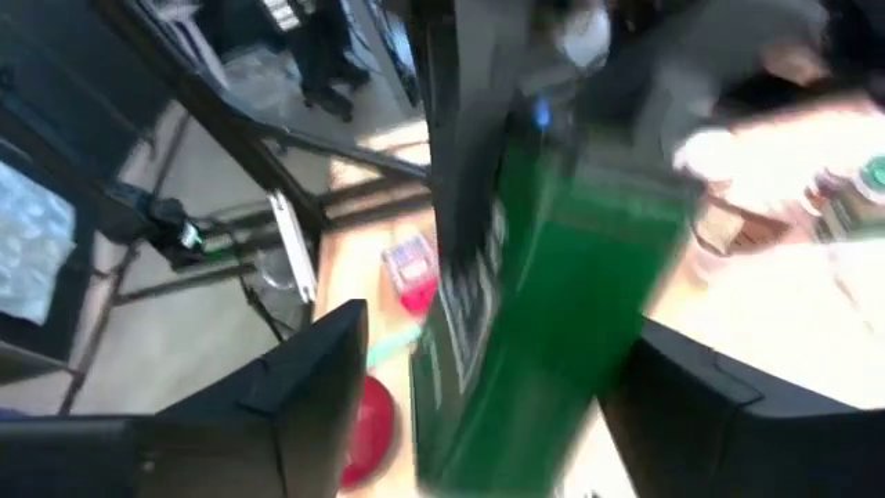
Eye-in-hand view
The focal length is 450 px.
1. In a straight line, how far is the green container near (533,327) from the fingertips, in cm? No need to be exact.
3
